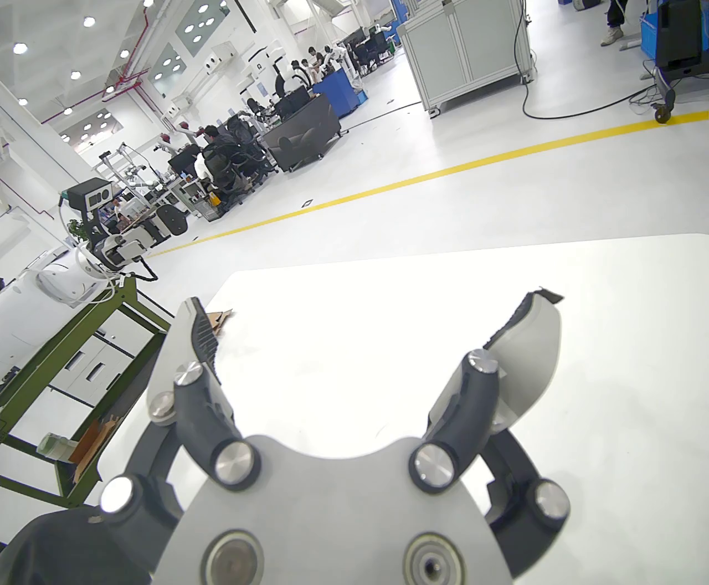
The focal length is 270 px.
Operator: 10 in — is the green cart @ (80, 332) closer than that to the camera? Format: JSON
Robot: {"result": false}
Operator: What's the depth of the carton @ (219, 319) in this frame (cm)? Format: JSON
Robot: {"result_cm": 68.4}
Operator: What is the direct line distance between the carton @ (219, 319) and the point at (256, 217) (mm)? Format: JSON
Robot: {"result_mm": 2911}
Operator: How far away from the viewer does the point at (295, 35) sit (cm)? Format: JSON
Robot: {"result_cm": 506.0}
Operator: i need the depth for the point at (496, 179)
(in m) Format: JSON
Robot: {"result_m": 1.516}
